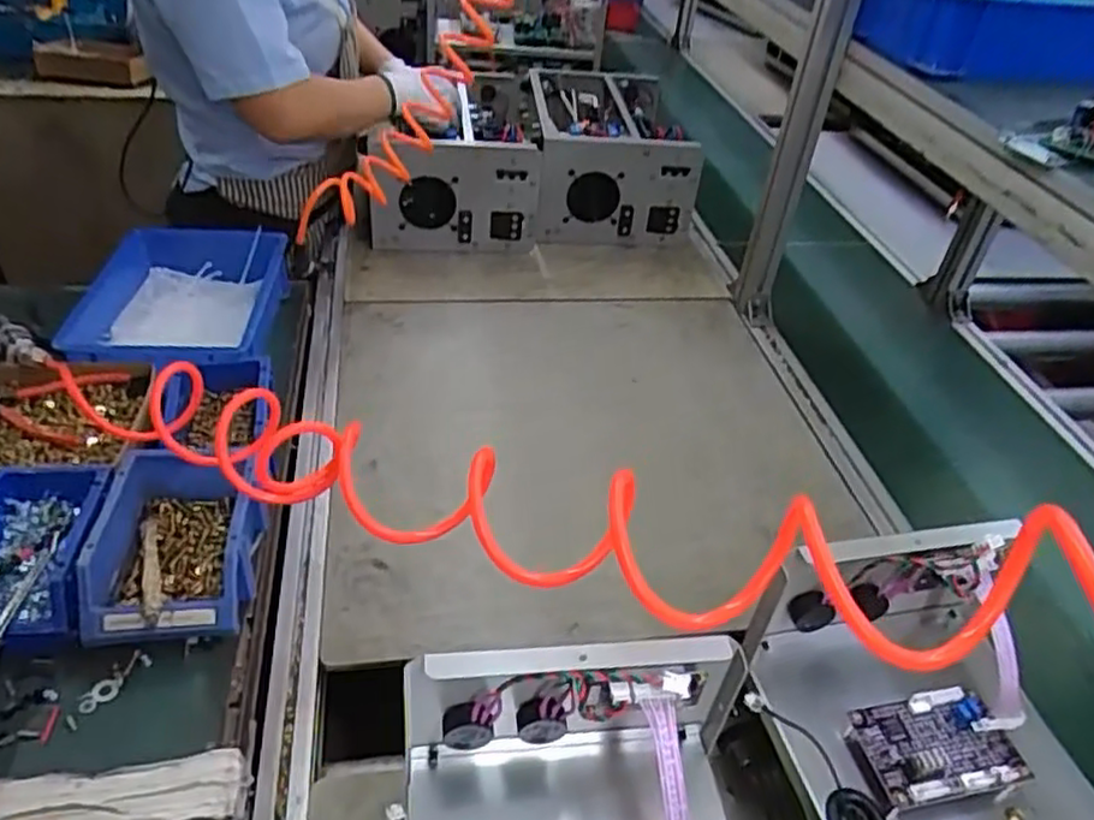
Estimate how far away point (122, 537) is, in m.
0.674
